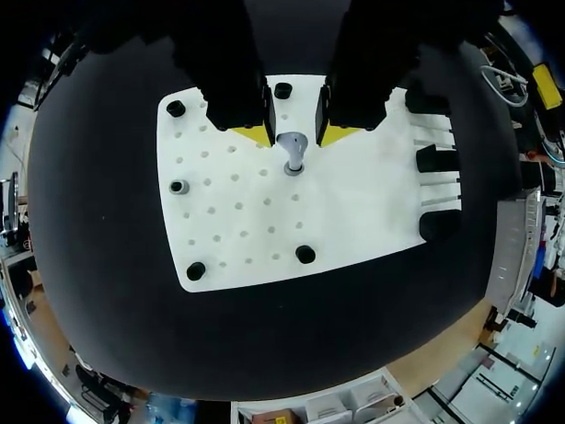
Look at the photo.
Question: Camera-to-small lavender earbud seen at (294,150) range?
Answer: about 0.100 m

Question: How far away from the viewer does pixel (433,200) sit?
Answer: about 0.151 m

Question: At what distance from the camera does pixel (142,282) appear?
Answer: about 0.131 m

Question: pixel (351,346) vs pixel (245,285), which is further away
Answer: pixel (351,346)

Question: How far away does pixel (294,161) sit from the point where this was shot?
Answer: about 0.112 m

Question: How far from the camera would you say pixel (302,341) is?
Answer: about 0.154 m

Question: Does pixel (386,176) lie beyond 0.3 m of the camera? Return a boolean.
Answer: false

